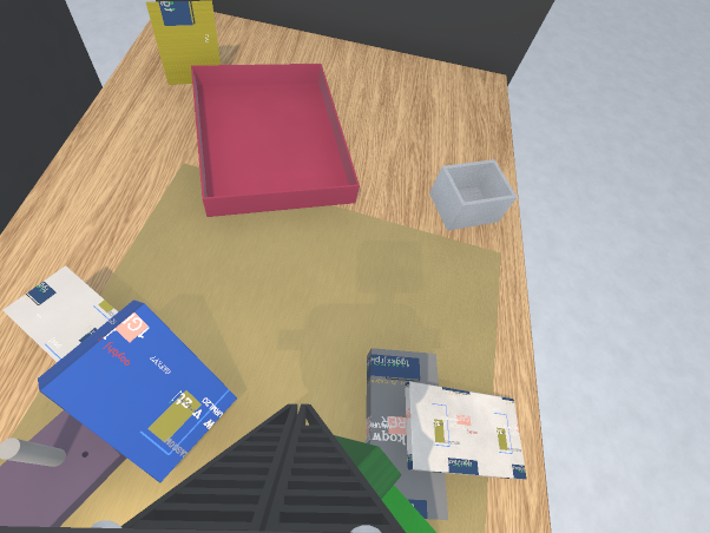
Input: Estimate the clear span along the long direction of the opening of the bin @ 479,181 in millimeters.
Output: 61
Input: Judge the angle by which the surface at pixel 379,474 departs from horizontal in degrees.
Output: 16
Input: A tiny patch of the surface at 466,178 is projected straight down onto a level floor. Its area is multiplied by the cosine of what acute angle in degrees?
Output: 90
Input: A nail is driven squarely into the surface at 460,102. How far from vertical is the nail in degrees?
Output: 0
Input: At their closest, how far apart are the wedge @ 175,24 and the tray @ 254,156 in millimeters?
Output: 8
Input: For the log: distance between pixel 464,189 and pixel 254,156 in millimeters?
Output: 261
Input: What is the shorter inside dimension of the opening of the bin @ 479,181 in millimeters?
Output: 49
